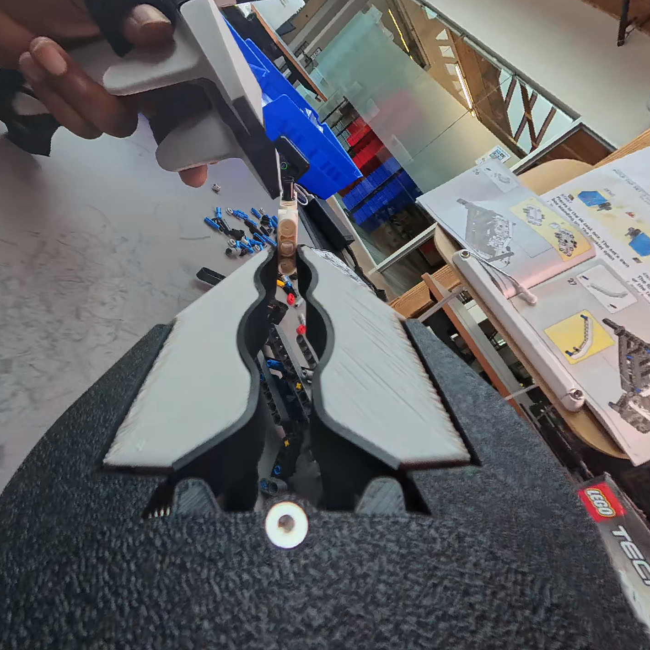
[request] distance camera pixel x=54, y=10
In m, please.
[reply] 0.162
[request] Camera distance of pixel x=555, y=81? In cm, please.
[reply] 370.9
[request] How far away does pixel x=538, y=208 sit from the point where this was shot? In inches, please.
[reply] 19.5
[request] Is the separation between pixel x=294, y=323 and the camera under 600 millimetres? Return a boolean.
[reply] true
